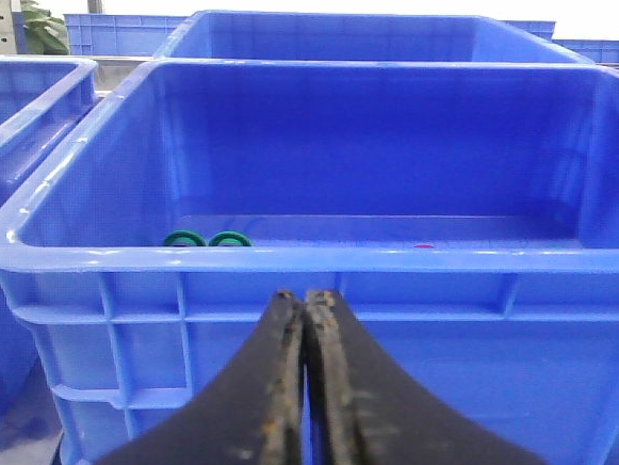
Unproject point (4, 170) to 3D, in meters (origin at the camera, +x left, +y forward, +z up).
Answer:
(0.173, 0.295, 0.035)

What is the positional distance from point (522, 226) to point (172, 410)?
0.417 m

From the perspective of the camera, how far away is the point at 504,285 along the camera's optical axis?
210mm

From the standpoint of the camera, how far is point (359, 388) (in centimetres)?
7.6

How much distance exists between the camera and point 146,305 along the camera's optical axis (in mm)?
209

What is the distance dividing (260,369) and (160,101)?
414 mm

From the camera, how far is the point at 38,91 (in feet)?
1.518

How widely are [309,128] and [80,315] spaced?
1.075ft

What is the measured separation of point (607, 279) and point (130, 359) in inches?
7.79

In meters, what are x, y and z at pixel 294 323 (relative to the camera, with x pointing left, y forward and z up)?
(0.003, 0.105, -0.018)

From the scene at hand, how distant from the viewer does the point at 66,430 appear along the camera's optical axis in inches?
10.01

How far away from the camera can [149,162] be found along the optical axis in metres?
0.425

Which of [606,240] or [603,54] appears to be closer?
[606,240]

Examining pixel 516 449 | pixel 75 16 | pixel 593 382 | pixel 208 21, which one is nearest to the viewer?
pixel 516 449

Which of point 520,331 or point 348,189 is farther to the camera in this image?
point 348,189

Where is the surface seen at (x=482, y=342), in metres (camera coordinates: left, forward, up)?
(-0.075, 0.231, -0.047)

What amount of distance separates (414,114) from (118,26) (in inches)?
40.67

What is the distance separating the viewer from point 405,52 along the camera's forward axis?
0.784 m

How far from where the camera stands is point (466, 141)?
509 mm

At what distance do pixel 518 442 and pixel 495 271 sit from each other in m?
0.119

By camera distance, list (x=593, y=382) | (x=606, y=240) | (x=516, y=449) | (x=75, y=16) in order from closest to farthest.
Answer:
(x=516, y=449), (x=593, y=382), (x=606, y=240), (x=75, y=16)

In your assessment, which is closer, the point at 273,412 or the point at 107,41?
the point at 273,412

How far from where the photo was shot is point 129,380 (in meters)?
0.231
